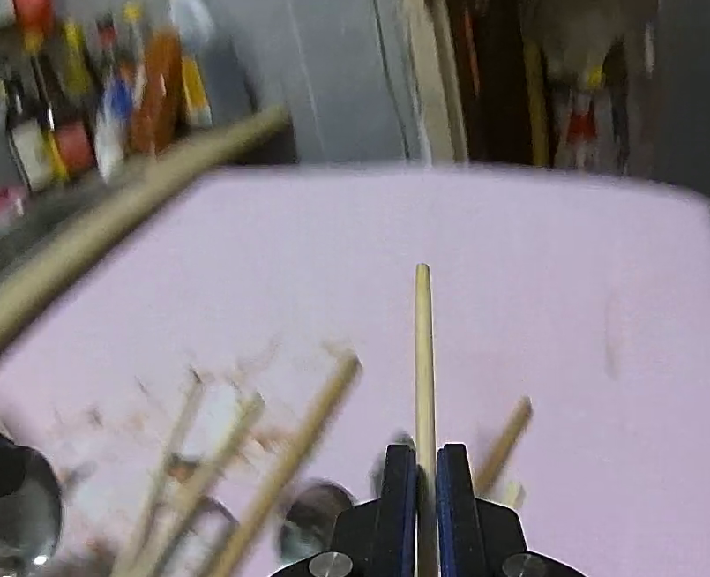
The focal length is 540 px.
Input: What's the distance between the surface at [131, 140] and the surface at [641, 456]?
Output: It's about 81.3 cm.
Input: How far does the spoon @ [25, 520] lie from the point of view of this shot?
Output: The spoon @ [25, 520] sits about 15.1 cm away.
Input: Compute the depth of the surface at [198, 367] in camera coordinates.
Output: Roughly 29.1 cm from the viewpoint.
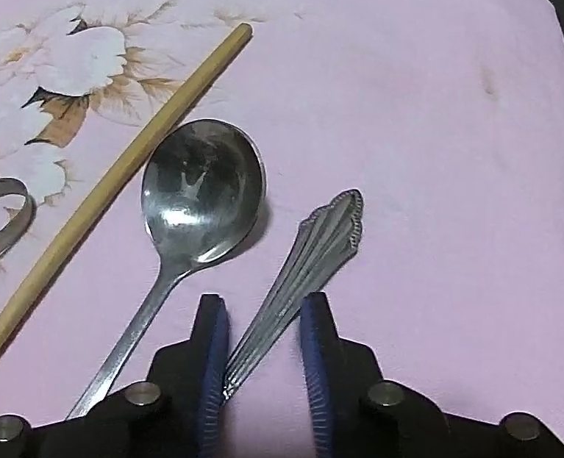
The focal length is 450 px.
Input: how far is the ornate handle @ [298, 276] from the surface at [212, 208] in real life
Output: I get 3.3 cm.
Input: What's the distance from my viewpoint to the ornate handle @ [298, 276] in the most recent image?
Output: Close to 13.8 cm.
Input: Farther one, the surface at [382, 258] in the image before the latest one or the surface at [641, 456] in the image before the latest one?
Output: The surface at [382, 258] in the image before the latest one is the farther one.
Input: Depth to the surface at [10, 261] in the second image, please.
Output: 13.5 cm from the camera.
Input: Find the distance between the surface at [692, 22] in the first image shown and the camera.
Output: Depth: 78.7 cm.
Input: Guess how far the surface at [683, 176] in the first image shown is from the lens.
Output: Depth: 96.9 cm.
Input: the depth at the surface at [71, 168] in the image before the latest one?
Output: 79.2 cm, roughly.
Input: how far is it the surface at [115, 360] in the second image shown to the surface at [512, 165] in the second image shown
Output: Best guess: 16.9 cm.
